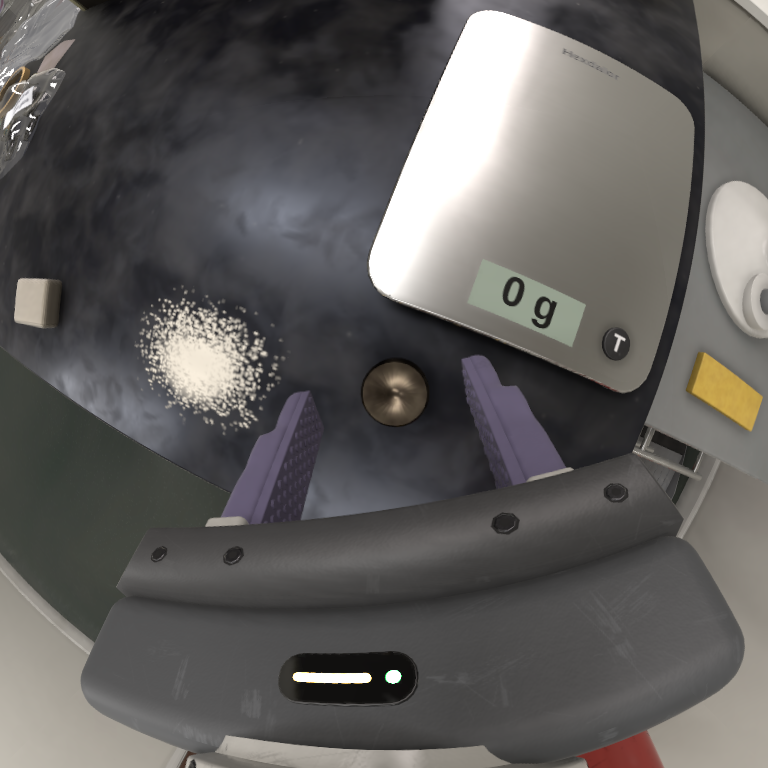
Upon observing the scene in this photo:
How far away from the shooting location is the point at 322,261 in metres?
0.196

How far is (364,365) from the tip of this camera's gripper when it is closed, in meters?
0.053

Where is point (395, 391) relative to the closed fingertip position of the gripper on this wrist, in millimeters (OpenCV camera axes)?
(4, -1, 36)

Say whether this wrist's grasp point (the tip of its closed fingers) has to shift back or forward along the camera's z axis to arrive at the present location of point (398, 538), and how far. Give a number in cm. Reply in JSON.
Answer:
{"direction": "back", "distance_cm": 9.4}

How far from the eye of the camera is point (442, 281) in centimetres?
17.5

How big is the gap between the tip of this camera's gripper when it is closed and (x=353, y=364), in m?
0.056

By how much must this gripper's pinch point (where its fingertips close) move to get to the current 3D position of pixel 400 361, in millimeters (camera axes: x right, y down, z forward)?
(6, -16, 33)

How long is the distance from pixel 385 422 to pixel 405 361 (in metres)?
0.033

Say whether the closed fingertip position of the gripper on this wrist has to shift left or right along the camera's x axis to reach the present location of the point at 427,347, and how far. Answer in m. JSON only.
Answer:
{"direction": "right", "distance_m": 0.021}

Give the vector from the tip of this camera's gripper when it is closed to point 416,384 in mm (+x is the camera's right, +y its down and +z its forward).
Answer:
(14, -4, 33)

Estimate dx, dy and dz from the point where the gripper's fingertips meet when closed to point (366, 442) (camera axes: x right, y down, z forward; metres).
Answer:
(-0.012, 0.029, 0.056)

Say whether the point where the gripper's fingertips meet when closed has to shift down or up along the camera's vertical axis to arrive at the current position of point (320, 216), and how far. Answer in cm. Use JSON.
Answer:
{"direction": "up", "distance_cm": 10.0}

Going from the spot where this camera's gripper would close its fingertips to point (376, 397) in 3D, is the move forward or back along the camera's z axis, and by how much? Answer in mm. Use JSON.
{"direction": "forward", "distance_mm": 36}

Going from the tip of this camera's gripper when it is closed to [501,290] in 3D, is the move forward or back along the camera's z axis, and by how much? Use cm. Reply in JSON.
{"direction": "forward", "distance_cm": 2.0}

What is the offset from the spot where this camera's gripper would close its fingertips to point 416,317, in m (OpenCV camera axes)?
(0.015, -0.041, 0.044)

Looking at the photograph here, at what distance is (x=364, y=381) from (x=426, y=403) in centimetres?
3.4

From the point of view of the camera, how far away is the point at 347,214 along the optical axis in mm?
191

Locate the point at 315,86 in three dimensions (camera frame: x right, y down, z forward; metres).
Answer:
(-0.044, -0.192, 0.180)

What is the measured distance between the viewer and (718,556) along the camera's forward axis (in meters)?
0.663

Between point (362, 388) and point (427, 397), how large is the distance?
1.33 inches
